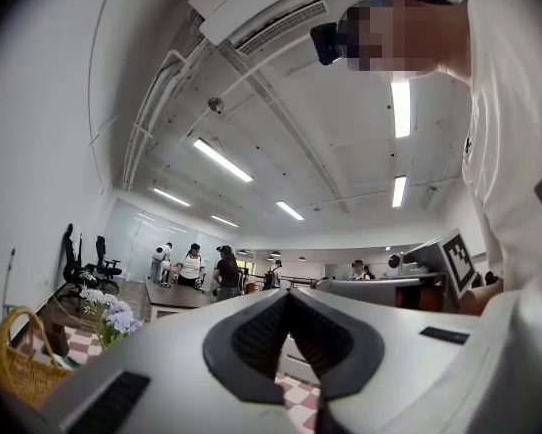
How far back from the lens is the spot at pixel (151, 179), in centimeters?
Depth: 413.4 cm.
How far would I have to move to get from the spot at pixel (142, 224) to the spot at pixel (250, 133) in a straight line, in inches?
Approximately 160.6 in.
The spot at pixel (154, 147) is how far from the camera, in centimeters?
Maybe 321.5 cm.
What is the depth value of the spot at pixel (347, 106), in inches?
The camera is 66.1 in from the spot at pixel (347, 106).
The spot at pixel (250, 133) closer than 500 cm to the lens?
yes
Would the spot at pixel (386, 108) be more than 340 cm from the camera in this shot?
no
